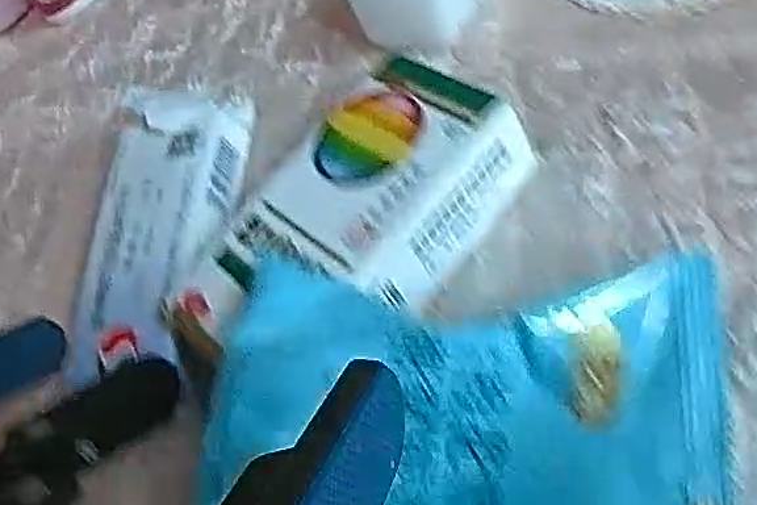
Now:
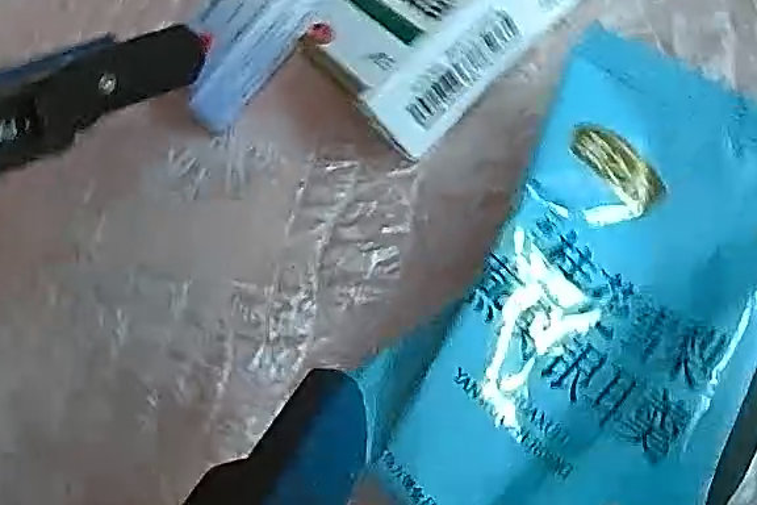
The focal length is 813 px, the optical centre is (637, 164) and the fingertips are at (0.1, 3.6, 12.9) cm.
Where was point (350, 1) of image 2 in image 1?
[223, 268]
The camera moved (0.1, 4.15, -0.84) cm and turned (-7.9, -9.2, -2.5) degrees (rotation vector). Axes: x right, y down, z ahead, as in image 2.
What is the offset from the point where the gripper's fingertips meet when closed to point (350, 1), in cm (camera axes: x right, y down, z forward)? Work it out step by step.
In image 1: (223, 268)
Lens distortion: too large to triangulate
Depth by eye ≈ 22.2 cm
Right of the camera ≈ -8.3 cm
Down from the camera ≈ -4.7 cm
From the fingertips = (right, down, depth) − fingertips = (-8.3, -4.7, 22.2) − (0.1, 3.6, 12.9) = (-8.4, -8.3, 9.3) cm
Between the fingers? no
